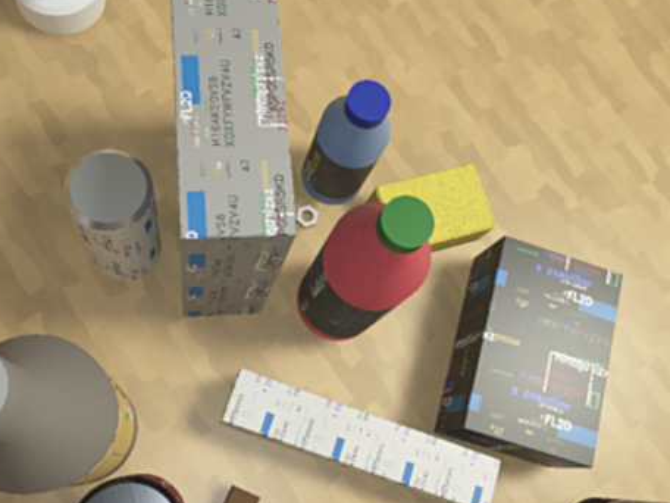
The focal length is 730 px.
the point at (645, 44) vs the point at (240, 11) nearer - The point at (240, 11).
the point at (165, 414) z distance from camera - 54 cm.
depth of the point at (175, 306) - 56 cm.
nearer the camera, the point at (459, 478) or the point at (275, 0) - The point at (275, 0).
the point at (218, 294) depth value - 50 cm.
